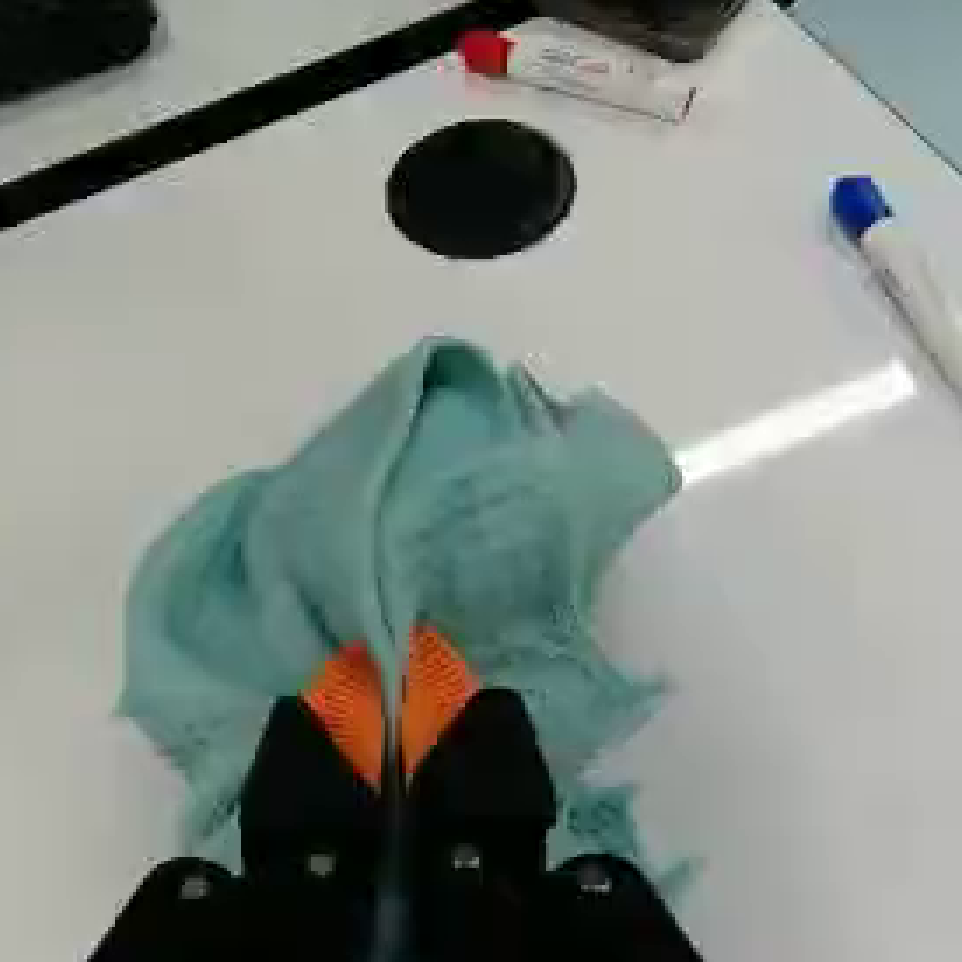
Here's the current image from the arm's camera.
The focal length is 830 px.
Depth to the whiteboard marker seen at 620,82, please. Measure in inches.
15.8 inches
